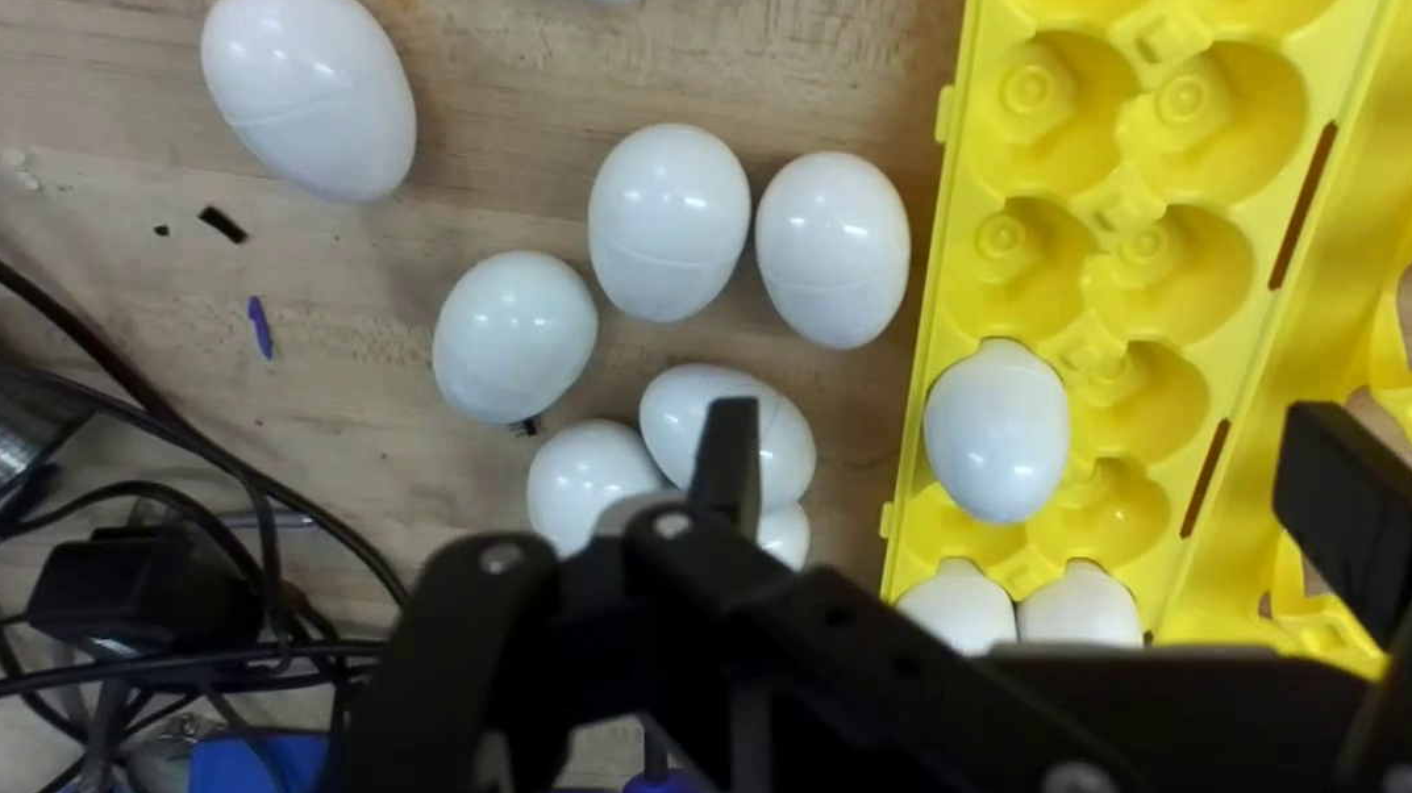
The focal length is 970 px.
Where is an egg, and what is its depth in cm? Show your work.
Pixel: (305, 80)
Edges: (244, 143), (384, 31)
Apparent size = sqrt((384 - 244)**2 + (143 - 31)**2) = 179 px
Real size ~ 4.5 cm
Distance from the camera = focal length * real size / apparent size = 970 * 4.5 / 179 = 24.4 cm
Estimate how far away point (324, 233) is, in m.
0.305
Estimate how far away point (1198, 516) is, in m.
0.335
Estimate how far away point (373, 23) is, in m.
0.255
